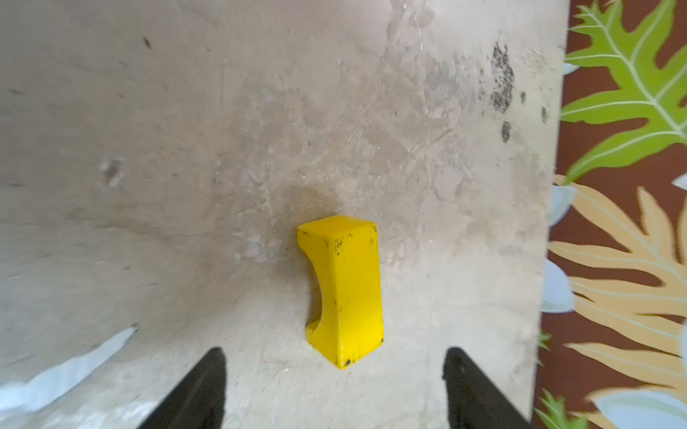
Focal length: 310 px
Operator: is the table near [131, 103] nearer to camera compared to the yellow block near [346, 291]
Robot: Yes
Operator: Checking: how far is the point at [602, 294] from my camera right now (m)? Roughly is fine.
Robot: Roughly 0.41 m
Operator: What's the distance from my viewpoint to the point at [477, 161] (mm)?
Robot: Roughly 263 mm
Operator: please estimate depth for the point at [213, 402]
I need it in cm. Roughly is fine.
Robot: Roughly 8 cm
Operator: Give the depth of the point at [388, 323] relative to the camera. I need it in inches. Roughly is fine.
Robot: Roughly 8 in
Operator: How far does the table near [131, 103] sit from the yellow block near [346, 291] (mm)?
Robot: Roughly 107 mm
